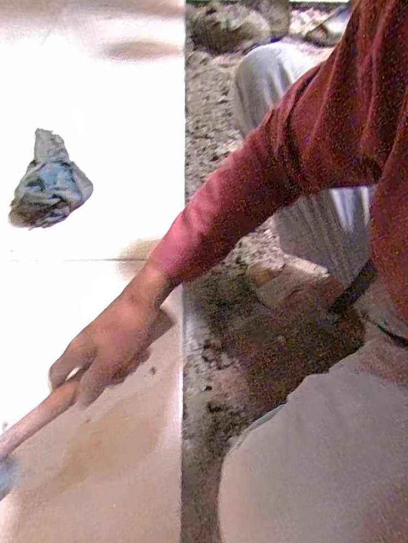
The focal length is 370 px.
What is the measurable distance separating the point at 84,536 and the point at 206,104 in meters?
1.10

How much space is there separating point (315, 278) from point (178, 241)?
14.99 inches

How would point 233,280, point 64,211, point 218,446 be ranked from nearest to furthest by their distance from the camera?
point 218,446, point 233,280, point 64,211

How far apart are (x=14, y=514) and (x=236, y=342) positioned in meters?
0.39

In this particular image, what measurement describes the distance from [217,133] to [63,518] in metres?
0.94

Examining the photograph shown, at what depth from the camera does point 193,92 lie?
46.53 inches

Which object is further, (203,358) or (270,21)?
(270,21)

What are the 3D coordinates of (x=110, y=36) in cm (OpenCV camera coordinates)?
(-32.0, -80.8, 127.7)

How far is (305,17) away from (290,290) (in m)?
1.66

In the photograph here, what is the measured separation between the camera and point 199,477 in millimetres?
499

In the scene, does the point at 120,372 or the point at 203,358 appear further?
the point at 203,358

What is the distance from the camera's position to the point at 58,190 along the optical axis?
2.450ft

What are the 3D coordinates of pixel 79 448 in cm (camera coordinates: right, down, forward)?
(-16.8, 24.1, 49.8)

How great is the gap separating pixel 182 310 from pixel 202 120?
2.272ft

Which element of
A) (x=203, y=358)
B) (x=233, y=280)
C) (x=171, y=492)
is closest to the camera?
(x=171, y=492)

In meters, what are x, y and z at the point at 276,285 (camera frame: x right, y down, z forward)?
(0.136, 0.028, 0.690)

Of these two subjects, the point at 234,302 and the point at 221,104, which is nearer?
the point at 234,302

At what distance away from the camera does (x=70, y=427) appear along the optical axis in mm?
507

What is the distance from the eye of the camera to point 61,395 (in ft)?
1.30

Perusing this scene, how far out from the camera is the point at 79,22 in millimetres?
1033

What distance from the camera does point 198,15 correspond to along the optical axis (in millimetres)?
1516

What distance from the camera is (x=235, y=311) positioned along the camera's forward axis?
2.188ft

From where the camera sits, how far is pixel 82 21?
1045mm
